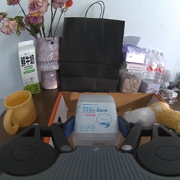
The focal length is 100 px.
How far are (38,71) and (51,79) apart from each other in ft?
0.27

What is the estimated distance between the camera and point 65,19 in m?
0.34

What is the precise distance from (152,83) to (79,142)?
1.562ft

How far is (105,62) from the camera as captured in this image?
0.41m

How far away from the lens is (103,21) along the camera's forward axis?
34.9 cm

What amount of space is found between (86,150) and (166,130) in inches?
2.87

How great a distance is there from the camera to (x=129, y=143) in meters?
0.06

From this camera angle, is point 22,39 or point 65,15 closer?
point 65,15

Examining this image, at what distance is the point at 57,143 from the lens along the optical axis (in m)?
0.06

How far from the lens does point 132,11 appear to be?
0.39 meters

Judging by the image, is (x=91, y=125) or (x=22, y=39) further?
(x=22, y=39)

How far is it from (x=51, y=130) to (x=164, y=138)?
0.09 meters

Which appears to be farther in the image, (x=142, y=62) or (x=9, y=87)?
(x=9, y=87)

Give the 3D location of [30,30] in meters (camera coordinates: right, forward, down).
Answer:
(-0.256, 0.329, -0.250)

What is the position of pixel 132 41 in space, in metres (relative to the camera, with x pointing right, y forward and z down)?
(0.185, 0.391, -0.215)

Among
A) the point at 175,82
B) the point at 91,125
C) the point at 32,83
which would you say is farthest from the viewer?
the point at 175,82

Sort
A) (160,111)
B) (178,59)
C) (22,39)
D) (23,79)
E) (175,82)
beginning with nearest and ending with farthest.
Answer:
(160,111)
(23,79)
(22,39)
(178,59)
(175,82)

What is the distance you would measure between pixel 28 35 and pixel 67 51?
294 millimetres

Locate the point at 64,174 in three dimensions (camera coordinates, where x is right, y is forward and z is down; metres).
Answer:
(-0.013, 0.036, 0.040)

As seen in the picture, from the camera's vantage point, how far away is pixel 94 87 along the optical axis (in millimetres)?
462

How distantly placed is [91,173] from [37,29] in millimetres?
473

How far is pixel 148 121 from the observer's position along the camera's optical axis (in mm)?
163

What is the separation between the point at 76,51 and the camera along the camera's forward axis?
399 mm
